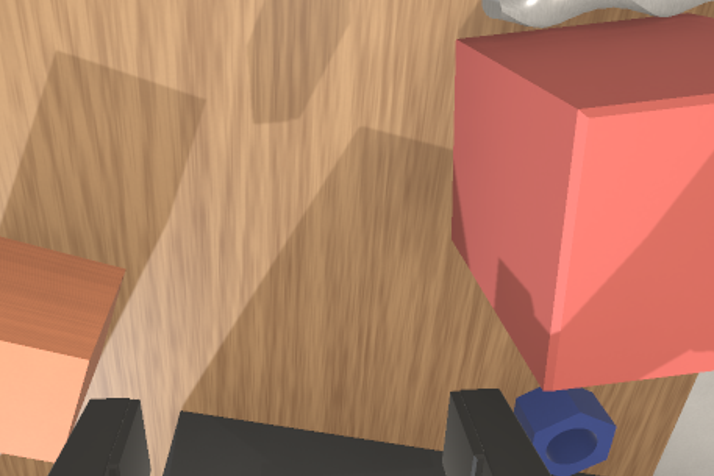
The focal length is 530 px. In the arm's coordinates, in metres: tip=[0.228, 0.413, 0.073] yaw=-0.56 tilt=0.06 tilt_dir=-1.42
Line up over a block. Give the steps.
Block: pixel (13, 350)
Spot straight below the gripper: (287, 293)
Offset right in the picture ≈ -0.059 m
Offset up in the picture ≈ 0.015 m (measured in the arm's xy plane; from this camera angle, the point appears below the landing spot)
Picture right, in the arm's axes = (cos(yaw), sin(yaw)) = (cos(-0.56), sin(-0.56)) = (0.847, -0.531)
Picture up, in the arm's axes = (-sin(yaw), cos(yaw)) = (0.531, 0.847)
Move = offset right × picture right + offset up × picture up = -0.059 × (0.847, -0.531) + 0.015 × (0.531, 0.847) = (-0.042, 0.044) m
Goal = tip + move = (0.228, 0.413) + (-0.042, 0.044) = (0.186, 0.457) m
Distance to move = √((-0.042)² + 0.044²) = 0.061 m
Lined up already (within 0.02 m)? 0.061 ≥ 0.02, so no
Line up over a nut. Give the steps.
Nut: pixel (560, 417)
Spot straight below the gripper: (287, 293)
Offset right in the picture ≈ 0.081 m
Offset up in the picture ≈ -0.041 m
Picture right, in the arm's axes = (cos(yaw), sin(yaw)) = (cos(-0.56), sin(-0.56)) = (0.847, -0.531)
Picture up, in the arm's axes = (-sin(yaw), cos(yaw)) = (0.531, 0.847)
Move = offset right × picture right + offset up × picture up = 0.081 × (0.847, -0.531) + (-0.041) × (0.531, 0.847) = (0.047, -0.078) m
Goal = tip + move = (0.228, 0.413) + (0.047, -0.078) = (0.275, 0.335) m
Distance to move = √(0.047² + (-0.078)²) = 0.091 m
Lined up already (within 0.02 m)? 0.091 ≥ 0.02, so no
